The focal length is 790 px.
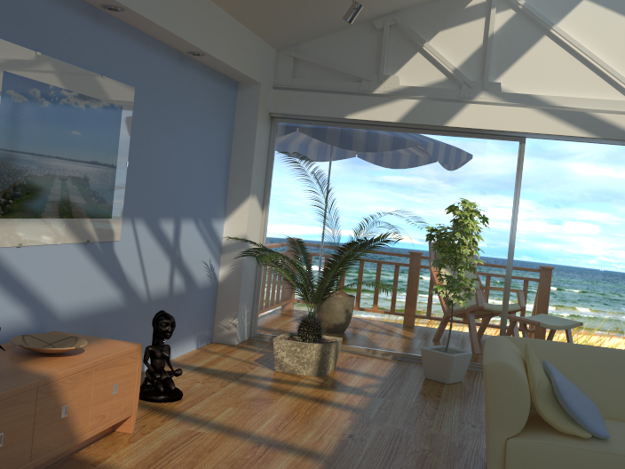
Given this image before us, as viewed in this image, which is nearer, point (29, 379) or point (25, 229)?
point (29, 379)

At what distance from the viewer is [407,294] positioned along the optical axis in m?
6.74

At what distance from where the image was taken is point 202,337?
6456 mm

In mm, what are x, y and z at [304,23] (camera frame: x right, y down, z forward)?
(-61, -1707, 6329)

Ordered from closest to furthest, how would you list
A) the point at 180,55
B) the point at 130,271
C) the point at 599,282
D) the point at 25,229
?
the point at 25,229 → the point at 130,271 → the point at 180,55 → the point at 599,282

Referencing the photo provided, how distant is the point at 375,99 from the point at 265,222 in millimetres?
1452

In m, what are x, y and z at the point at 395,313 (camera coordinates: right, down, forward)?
(0.71, 0.67, 6.76)

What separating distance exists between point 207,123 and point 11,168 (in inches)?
96.9

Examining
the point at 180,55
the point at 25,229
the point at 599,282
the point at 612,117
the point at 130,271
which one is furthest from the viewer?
the point at 599,282

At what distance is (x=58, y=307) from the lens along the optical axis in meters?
4.26

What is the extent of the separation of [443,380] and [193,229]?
2203mm

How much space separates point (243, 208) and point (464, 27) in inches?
94.7

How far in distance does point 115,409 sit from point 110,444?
17cm

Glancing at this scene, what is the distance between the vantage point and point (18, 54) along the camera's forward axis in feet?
12.0

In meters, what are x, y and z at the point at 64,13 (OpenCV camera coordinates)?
(-1.26, -1.12, 3.98)

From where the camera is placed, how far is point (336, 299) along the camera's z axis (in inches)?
271

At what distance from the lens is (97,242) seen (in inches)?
180

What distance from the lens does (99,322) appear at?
4.73 meters

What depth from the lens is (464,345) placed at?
21.8 ft

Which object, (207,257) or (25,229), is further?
(207,257)

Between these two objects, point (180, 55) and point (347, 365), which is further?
point (347, 365)

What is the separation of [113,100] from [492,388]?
265 cm

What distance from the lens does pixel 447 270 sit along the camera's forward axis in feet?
21.8
